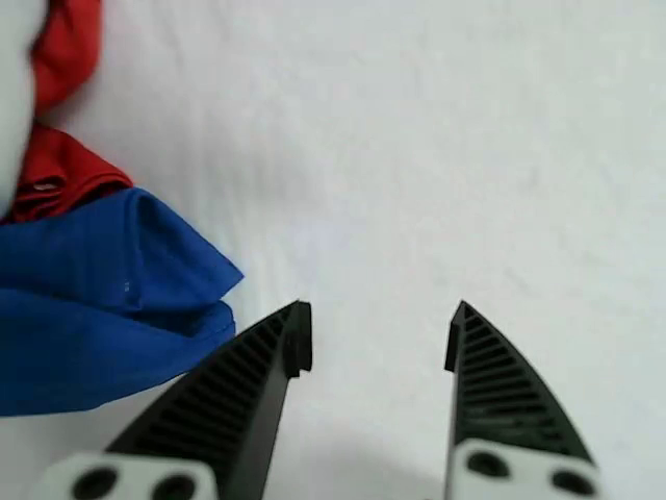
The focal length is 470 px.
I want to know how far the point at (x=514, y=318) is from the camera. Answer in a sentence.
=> From where the picture was taken, the point at (x=514, y=318) is about 7.8 inches away.
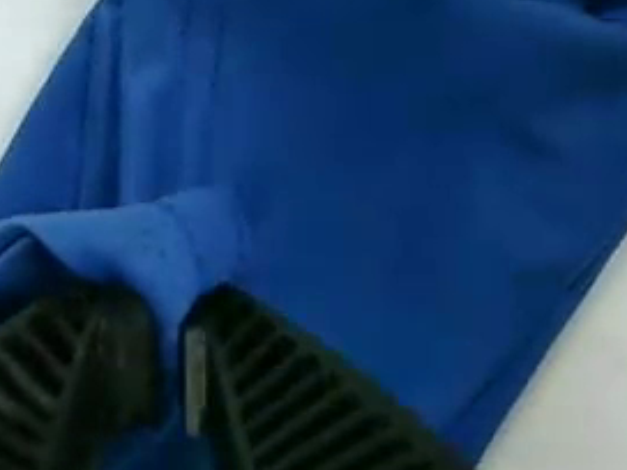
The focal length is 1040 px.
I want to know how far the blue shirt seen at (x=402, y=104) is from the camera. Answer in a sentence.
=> From where the picture was taken, the blue shirt seen at (x=402, y=104) is about 7.7 inches away.
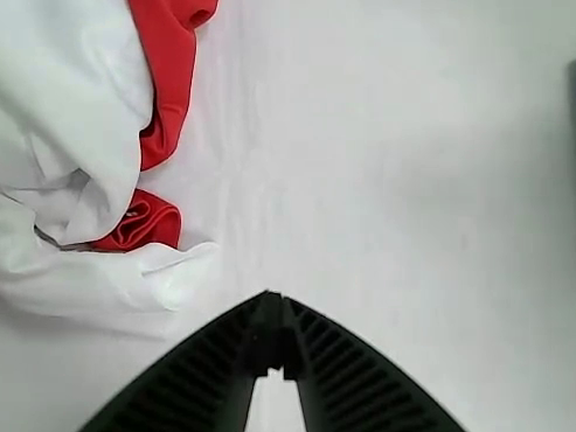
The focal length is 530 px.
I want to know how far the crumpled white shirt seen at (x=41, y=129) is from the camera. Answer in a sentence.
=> From where the picture was taken, the crumpled white shirt seen at (x=41, y=129) is about 9.1 inches away.
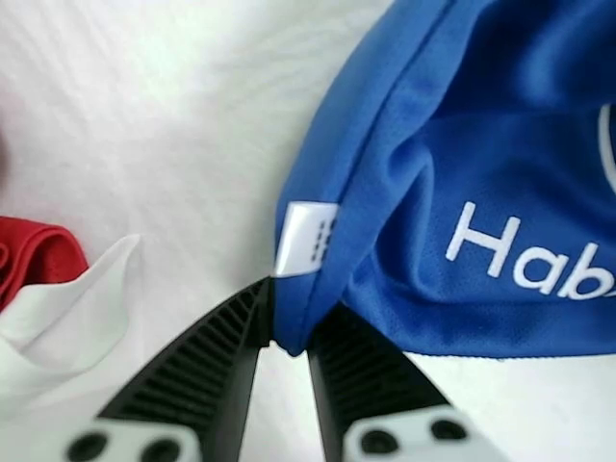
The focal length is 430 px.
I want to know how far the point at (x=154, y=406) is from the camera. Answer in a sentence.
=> From where the picture was taken, the point at (x=154, y=406) is about 3.2 inches away.
